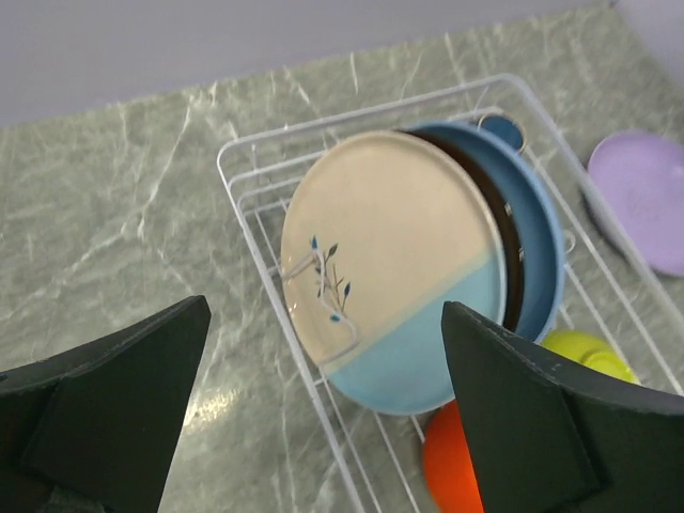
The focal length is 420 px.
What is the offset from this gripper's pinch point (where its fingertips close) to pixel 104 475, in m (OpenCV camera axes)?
(-0.044, 0.027, -0.063)

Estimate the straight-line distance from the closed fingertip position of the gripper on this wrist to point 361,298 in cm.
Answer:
18.1

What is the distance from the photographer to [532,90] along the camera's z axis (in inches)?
22.58

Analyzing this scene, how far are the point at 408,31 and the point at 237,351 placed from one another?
45.9 centimetres

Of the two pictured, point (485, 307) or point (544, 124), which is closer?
point (485, 307)

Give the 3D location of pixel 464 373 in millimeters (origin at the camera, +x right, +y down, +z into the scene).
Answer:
(37, 34, 124)

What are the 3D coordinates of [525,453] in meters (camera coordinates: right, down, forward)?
(0.037, 0.039, 0.083)

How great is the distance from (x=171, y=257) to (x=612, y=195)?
532 millimetres

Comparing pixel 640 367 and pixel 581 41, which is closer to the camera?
pixel 640 367

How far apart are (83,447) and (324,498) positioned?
1.049 feet

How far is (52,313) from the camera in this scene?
362 mm

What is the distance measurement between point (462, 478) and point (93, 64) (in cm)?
49.8

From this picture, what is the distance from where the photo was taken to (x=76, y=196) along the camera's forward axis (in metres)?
0.40

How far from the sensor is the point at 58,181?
40.4 cm

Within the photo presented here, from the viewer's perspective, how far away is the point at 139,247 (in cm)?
39.7

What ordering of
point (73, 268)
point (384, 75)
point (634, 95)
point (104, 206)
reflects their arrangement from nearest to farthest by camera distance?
point (73, 268)
point (104, 206)
point (384, 75)
point (634, 95)

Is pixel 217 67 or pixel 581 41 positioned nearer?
pixel 217 67

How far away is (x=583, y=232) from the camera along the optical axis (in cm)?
50.0

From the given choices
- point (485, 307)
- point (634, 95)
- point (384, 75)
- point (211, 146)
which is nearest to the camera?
point (485, 307)

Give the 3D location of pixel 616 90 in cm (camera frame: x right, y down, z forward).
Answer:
(40.4, -24.8, 60.6)

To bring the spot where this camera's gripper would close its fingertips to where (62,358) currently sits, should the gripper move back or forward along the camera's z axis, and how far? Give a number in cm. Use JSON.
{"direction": "back", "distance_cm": 5.9}

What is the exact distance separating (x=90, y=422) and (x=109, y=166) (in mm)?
406

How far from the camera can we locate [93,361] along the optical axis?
0.285 feet

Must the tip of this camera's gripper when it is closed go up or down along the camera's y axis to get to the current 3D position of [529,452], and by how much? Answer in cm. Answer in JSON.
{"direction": "down", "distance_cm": 2.0}

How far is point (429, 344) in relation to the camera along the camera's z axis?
28.7 cm

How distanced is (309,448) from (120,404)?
0.30 m

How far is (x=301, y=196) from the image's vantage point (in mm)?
361
